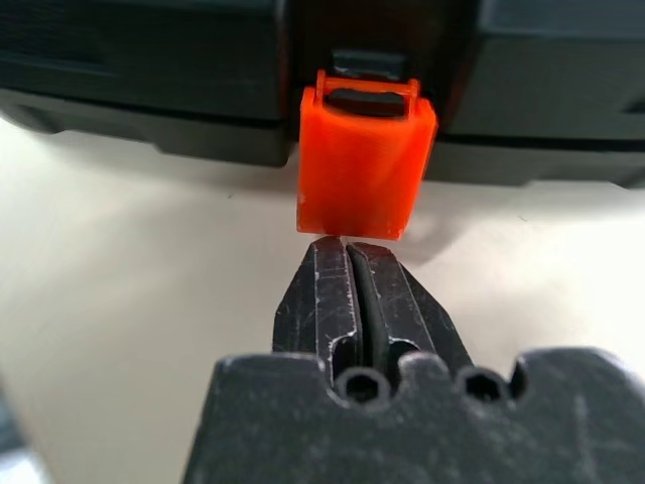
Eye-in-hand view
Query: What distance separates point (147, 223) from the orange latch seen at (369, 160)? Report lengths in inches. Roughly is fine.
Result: 3
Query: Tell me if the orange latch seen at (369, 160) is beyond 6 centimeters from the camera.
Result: Yes.
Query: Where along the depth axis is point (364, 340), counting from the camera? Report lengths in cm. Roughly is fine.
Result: 7
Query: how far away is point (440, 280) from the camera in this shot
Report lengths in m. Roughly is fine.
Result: 0.11
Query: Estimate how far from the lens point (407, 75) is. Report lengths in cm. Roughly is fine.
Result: 9
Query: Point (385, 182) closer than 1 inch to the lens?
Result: No.
